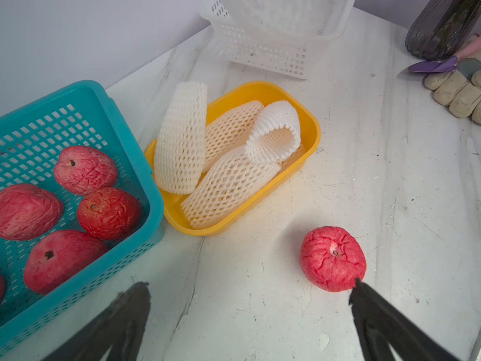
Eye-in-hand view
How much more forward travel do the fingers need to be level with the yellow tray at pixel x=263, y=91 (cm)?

about 31.0 cm

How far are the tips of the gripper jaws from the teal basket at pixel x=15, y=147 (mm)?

about 403 mm

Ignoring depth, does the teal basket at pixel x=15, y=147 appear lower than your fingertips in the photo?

no

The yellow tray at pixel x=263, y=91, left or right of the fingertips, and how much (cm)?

right 1.6 cm

